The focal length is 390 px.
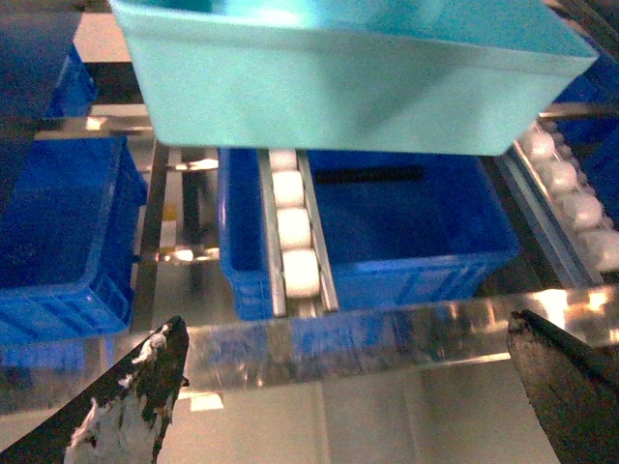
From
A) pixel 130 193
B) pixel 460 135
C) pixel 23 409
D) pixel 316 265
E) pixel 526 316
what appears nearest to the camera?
pixel 526 316

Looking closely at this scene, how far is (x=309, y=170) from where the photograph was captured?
313 millimetres

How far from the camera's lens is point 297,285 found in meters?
0.250

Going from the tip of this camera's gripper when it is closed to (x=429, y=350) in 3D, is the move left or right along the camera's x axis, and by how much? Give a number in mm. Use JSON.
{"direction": "right", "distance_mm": 56}

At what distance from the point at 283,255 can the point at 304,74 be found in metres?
0.118

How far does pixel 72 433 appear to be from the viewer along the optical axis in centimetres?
6.3

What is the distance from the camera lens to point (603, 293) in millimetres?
252

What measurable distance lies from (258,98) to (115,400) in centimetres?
23.0

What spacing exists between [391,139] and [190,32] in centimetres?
16.6

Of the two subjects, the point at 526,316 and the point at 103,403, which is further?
the point at 526,316

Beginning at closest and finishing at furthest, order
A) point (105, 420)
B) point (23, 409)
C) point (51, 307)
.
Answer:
point (105, 420) → point (23, 409) → point (51, 307)

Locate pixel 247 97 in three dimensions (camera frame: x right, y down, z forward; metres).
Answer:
(-0.046, -0.096, 0.260)

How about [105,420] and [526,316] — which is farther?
[526,316]

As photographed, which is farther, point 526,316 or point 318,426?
point 318,426

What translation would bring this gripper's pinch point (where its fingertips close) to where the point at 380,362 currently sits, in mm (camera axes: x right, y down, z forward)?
(27, 46, 119)

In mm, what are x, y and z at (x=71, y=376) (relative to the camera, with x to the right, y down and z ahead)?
(-126, 70, 201)

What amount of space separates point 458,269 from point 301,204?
1.071 feet

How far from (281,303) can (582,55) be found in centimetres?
27.2

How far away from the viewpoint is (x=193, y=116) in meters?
0.268

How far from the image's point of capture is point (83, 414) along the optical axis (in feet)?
0.217

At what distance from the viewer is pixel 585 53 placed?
276 mm

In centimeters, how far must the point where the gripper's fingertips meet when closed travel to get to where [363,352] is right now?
12.8

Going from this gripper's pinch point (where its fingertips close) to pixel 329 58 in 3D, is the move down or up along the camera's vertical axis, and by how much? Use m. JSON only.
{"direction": "up", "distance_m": 0.136}

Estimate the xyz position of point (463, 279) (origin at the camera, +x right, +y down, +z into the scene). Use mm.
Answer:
(214, 57, 569)

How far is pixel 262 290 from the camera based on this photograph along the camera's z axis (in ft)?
1.740

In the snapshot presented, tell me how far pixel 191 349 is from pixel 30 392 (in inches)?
3.11

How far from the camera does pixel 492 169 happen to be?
394 mm
